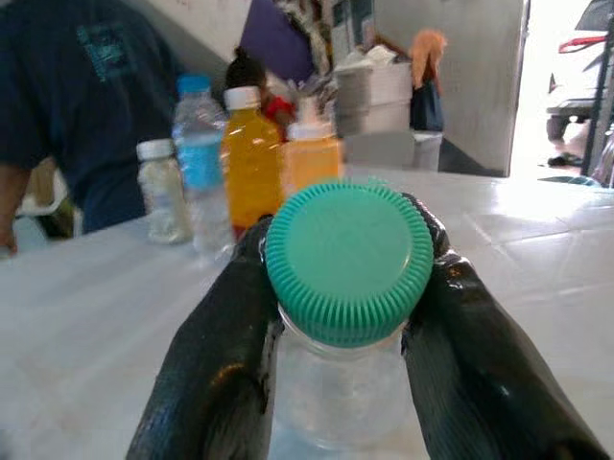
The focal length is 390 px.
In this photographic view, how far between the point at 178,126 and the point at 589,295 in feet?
1.398

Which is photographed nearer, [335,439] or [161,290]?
[335,439]

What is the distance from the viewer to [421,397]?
0.073m

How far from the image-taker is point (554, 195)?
0.579m

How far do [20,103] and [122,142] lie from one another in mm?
211

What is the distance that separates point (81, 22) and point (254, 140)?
2.434 ft

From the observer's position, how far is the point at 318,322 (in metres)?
0.068

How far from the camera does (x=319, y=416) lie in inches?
9.49

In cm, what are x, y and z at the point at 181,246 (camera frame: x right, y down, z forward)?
(-16.6, 2.9, 51.9)

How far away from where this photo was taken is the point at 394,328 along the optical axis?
7.1 cm

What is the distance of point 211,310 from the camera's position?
0.213ft

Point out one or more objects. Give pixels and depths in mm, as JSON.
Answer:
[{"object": "green ribbed cap", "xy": [348, 261], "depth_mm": 71}]

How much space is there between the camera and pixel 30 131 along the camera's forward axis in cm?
83.4

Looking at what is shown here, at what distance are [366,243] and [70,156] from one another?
963 mm

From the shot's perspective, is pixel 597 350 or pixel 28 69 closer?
pixel 597 350

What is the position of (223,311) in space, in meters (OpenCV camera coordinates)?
(-0.014, 0.014, 0.064)

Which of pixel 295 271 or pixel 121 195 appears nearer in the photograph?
pixel 295 271

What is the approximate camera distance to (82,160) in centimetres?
86.3
